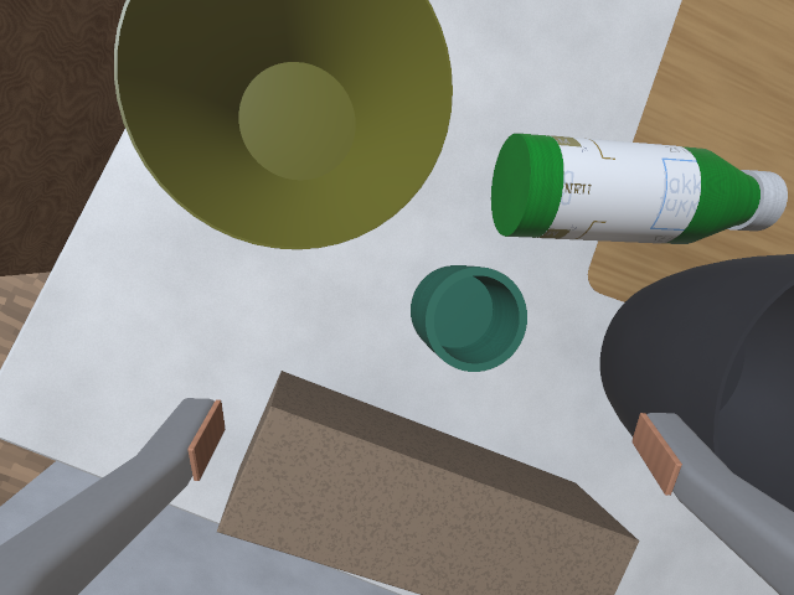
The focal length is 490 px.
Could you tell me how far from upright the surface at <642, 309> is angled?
13 degrees
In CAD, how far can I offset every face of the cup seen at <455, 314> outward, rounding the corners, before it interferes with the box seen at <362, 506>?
4 cm
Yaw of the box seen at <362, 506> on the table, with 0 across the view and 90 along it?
24 degrees
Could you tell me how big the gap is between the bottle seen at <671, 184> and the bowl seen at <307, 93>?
4 cm
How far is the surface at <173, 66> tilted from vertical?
31 degrees
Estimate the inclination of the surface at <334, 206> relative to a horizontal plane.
59 degrees
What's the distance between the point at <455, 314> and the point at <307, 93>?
13 cm
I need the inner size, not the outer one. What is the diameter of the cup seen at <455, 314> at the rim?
4 cm
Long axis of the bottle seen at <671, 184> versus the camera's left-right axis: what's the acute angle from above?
2 degrees
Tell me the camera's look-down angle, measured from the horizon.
79 degrees
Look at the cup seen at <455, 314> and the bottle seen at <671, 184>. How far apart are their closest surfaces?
2 cm
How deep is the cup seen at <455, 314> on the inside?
3 cm
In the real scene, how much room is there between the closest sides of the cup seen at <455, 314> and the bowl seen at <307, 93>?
4 cm
